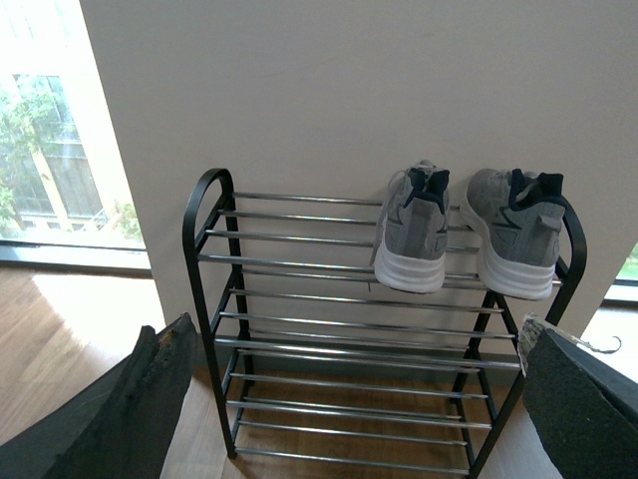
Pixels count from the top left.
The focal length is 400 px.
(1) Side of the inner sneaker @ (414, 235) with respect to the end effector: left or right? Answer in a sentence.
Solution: The side of the gripper that the inner sneaker @ (414, 235) is on is the right.
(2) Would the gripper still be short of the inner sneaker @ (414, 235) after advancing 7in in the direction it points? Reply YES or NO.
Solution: YES
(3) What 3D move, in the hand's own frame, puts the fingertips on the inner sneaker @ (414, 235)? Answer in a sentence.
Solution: The hand-frame displacement from the fingertips to the inner sneaker @ (414, 235) is 3.8in to the right, 5.6in down and 12.2in forward.
